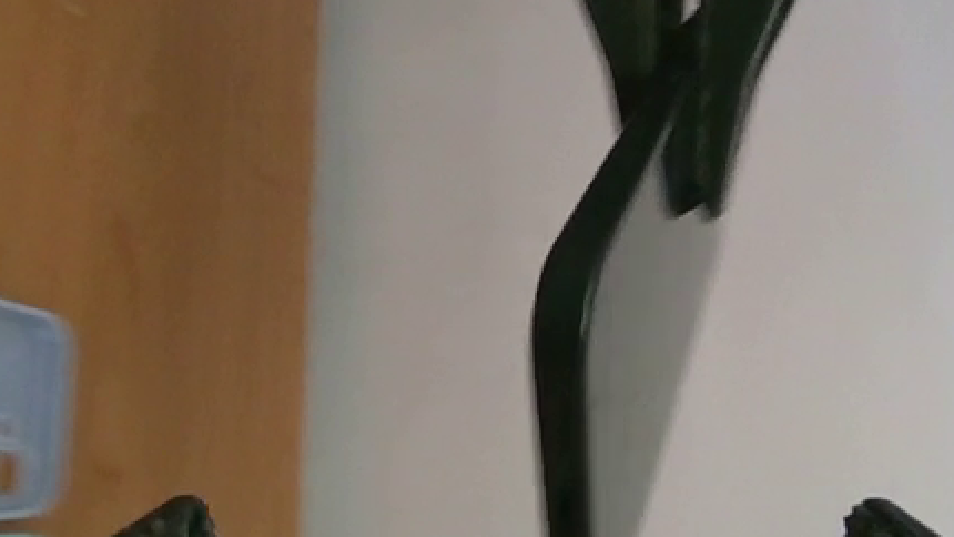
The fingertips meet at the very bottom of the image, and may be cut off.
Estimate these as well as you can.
Q1. Do we move right or left to line up with the held phone at x=615, y=371?
A1. right

Q2. How much more forward travel do the fingers need to be level with the held phone at x=615, y=371, in centimeters?
A2. 3

